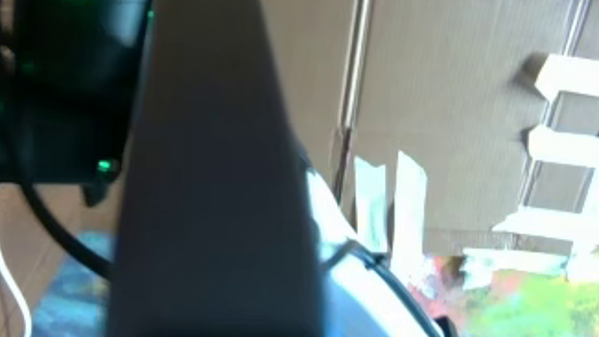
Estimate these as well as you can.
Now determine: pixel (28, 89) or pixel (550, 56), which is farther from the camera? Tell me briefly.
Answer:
Of the two, pixel (28, 89) and pixel (550, 56), the farther is pixel (550, 56).
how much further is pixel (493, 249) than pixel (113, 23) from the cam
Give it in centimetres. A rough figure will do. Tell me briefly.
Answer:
Pixel (493, 249) is farther from the camera than pixel (113, 23) by 83cm.
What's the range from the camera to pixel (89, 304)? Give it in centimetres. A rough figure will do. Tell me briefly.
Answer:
Pixel (89, 304) is at a depth of 104cm.
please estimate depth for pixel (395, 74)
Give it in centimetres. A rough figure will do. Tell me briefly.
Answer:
From where the picture was taken, pixel (395, 74) is about 93cm away.
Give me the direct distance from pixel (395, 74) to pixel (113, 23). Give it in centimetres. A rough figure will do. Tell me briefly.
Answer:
Going straight from pixel (395, 74) to pixel (113, 23) covers 75cm.
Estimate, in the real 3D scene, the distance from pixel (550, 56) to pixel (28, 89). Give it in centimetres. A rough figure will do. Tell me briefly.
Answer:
The 3D distance between pixel (550, 56) and pixel (28, 89) comes to 85cm.
